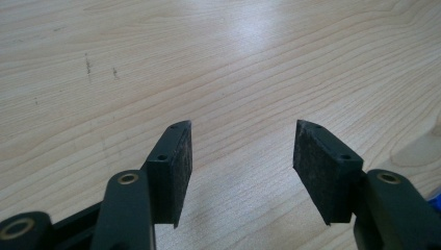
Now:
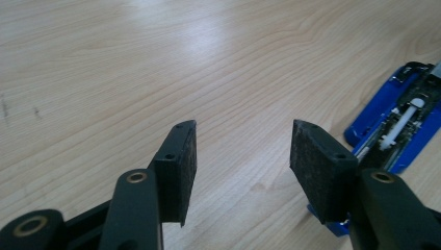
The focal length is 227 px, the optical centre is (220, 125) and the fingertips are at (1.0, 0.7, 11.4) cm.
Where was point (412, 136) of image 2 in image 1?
out of view
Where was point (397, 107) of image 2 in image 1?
out of view
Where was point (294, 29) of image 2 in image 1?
[387, 10]
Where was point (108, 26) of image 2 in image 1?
out of view
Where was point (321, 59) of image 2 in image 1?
[423, 45]
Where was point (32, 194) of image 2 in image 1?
[110, 148]
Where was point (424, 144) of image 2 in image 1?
out of view
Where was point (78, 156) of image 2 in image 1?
[152, 119]
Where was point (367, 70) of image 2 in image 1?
out of view
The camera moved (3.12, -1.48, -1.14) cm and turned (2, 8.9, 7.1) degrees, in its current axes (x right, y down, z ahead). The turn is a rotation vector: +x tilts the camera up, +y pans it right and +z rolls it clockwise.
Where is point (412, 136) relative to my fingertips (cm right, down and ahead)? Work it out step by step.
In image 1: out of view, so can't triangulate
Estimated depth ≈ 15.3 cm
Right of the camera ≈ 13.1 cm
Down from the camera ≈ 0.8 cm
From the fingertips = (right, down, depth) - fingertips = (13.1, 0.8, 15.3) - (1.0, 0.7, 11.4) = (12.1, 0.1, 3.9) cm
Would closing now pinch that exact spot? no
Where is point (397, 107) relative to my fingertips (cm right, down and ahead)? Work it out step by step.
In image 1: out of view, so can't triangulate
Estimated depth ≈ 16.9 cm
Right of the camera ≈ 13.4 cm
Down from the camera ≈ -1.3 cm
From the fingertips = (right, down, depth) - fingertips = (13.4, -1.3, 16.9) - (1.0, 0.7, 11.4) = (12.4, -2.0, 5.5) cm
Would closing now pinch that exact spot? no
